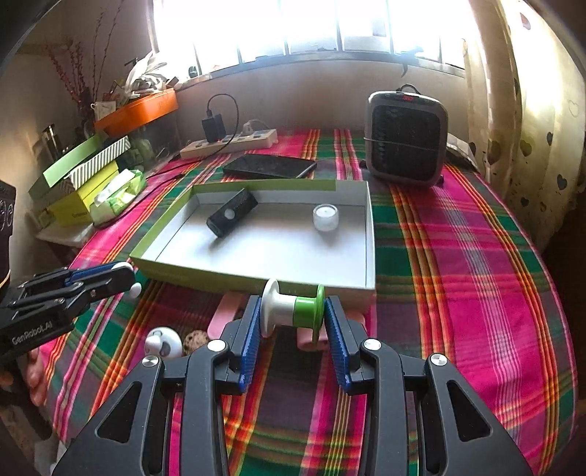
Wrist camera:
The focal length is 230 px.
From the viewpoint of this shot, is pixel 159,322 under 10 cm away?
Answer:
No.
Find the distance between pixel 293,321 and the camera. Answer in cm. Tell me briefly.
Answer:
From where the picture was taken, pixel 293,321 is about 10.8 cm away.
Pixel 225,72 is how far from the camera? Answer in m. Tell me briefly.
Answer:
The z-distance from the camera to pixel 225,72 is 0.489 m.
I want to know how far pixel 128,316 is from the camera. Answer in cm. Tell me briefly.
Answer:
Pixel 128,316 has a depth from the camera of 18.7 cm.
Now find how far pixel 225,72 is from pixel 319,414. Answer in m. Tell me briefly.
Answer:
Between pixel 319,414 and pixel 225,72, the distance is 0.744 m.
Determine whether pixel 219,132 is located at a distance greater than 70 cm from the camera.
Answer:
No.
